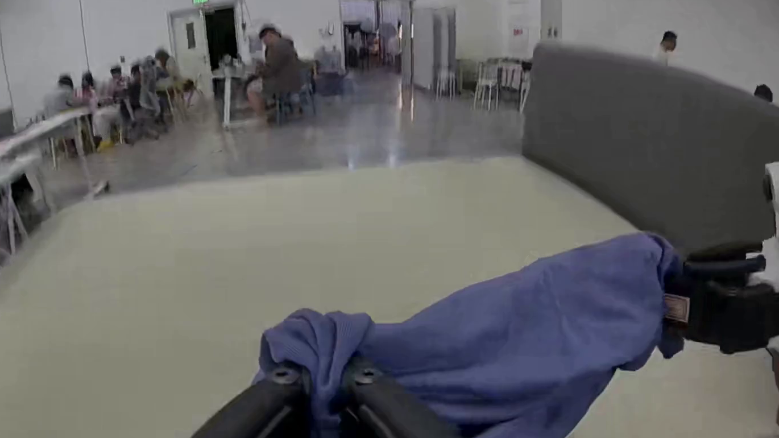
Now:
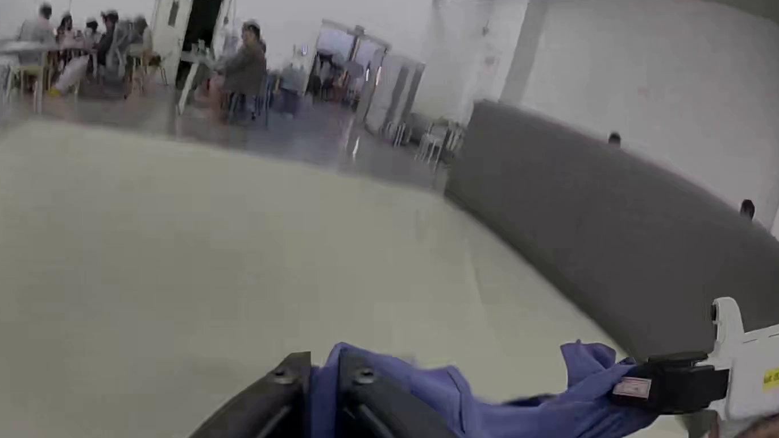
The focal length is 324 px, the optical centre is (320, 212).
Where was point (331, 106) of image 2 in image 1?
[374, 73]
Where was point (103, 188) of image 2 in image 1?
[160, 276]
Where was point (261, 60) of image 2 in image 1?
[292, 55]
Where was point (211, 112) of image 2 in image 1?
[258, 118]
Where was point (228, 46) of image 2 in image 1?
[255, 49]
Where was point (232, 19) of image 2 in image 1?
[249, 22]
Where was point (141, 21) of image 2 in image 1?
[161, 53]
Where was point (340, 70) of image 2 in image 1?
[372, 35]
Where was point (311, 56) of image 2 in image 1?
[339, 33]
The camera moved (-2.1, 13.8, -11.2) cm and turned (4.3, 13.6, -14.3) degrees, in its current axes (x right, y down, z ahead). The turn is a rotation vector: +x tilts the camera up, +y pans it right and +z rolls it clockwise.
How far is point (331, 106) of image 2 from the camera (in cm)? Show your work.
Same point in image 1: (374, 73)
Lens distortion: too large to triangulate
Depth by eye ≈ 753.0 cm
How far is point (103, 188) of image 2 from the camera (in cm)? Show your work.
Same point in image 1: (160, 276)
Lens distortion: too large to triangulate
Depth by eye ≈ 67.9 cm
